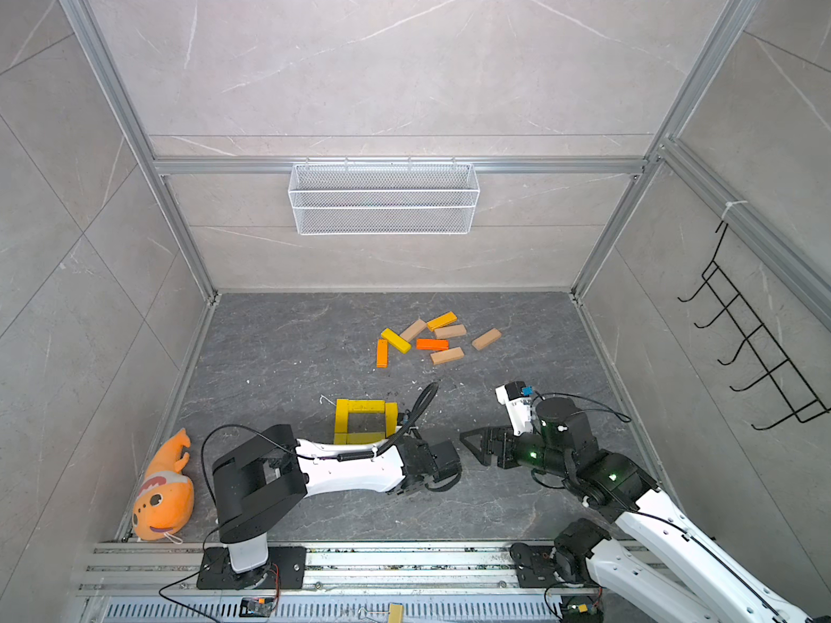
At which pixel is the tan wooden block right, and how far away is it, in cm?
(481, 341), 109.9 cm
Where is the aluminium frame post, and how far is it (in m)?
(88, 28), 0.718 m
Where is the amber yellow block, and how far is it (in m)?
(449, 317), 1.154 m
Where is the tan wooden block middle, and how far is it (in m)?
(459, 330), 1.128 m
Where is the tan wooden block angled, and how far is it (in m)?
(413, 330), 1.126 m
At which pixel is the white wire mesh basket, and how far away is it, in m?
(324, 204), 0.898 m
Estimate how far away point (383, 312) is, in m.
1.178
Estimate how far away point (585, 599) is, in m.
0.750
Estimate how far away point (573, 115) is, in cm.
86.6
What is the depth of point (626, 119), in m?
0.873
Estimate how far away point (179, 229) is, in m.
1.051
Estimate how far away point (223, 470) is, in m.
0.482
